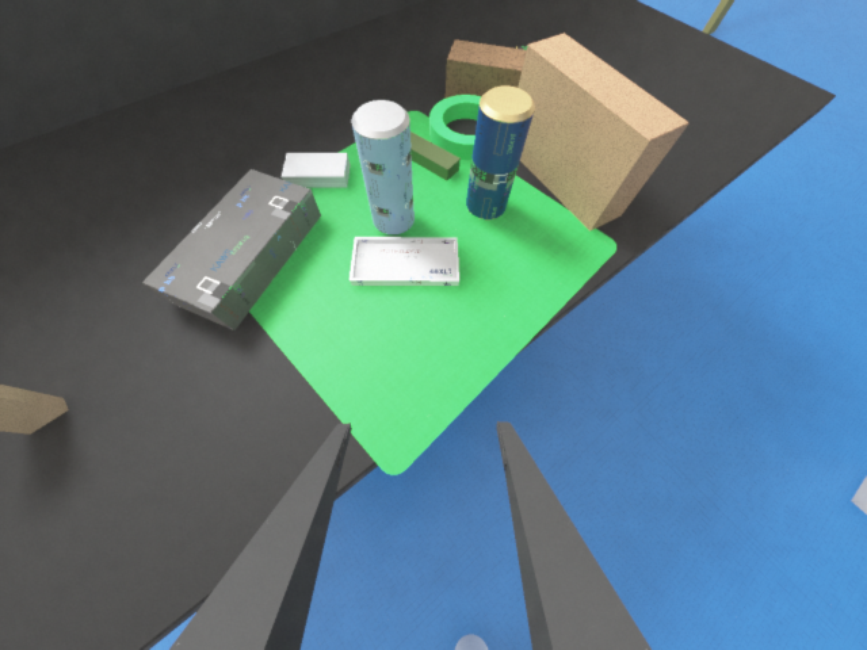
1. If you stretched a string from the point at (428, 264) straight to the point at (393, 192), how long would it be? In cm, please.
Approximately 8.8 cm
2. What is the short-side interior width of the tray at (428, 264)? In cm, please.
Approximately 5.6 cm
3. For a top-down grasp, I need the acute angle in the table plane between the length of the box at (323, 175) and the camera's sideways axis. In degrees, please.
Approximately 1 degree
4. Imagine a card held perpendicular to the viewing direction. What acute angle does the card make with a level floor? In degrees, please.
Approximately 25 degrees
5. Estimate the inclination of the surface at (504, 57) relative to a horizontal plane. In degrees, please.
Approximately 0 degrees
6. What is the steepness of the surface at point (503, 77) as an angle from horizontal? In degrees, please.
Approximately 90 degrees
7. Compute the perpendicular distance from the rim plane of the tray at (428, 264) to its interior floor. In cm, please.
Approximately 0.8 cm
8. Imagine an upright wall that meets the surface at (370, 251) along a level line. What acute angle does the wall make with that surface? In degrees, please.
Approximately 89 degrees
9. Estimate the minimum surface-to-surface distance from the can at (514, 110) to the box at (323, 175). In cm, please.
Approximately 16.1 cm
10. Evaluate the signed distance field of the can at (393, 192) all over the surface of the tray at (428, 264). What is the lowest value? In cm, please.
Approximately 0.9 cm
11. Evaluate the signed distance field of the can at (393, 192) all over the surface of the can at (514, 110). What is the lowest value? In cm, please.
Approximately 6.9 cm
